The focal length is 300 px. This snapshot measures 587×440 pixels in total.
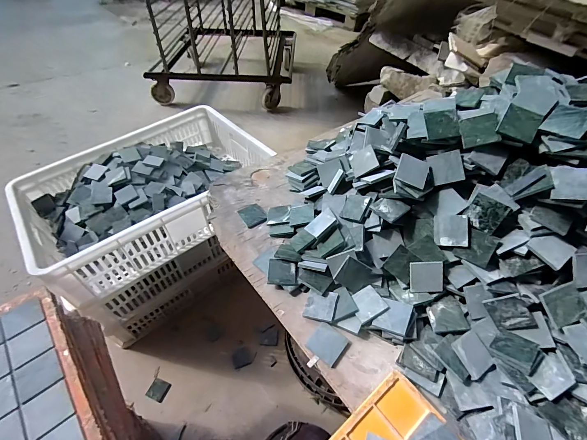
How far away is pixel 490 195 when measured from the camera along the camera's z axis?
1.465 ft

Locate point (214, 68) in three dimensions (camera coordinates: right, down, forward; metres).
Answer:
(-0.537, -1.028, 2.004)

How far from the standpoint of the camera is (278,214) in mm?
628

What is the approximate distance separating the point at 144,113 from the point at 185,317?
57.31 inches

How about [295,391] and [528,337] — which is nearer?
[528,337]

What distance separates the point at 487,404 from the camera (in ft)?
1.275

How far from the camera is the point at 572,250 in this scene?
412 millimetres

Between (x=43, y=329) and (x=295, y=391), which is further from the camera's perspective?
(x=295, y=391)

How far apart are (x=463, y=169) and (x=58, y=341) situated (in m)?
0.663

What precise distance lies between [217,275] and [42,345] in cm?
68.1

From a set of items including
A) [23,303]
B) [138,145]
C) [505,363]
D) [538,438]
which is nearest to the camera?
[538,438]

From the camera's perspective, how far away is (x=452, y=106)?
0.467m

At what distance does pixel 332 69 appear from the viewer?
1656mm

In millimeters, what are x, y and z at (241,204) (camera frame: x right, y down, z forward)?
(-114, -35, 647)

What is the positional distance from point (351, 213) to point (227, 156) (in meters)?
0.657

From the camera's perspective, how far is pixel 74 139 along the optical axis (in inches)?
59.57

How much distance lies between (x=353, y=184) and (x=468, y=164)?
0.615ft

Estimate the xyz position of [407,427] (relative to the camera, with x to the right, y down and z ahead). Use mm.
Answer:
(147, 267, 381)

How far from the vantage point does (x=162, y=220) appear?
0.693 m

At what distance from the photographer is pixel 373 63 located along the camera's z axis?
1831 millimetres

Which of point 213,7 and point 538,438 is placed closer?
point 538,438

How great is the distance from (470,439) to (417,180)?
355mm

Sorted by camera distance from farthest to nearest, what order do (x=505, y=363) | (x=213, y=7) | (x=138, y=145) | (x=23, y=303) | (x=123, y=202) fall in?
(x=213, y=7), (x=138, y=145), (x=123, y=202), (x=23, y=303), (x=505, y=363)
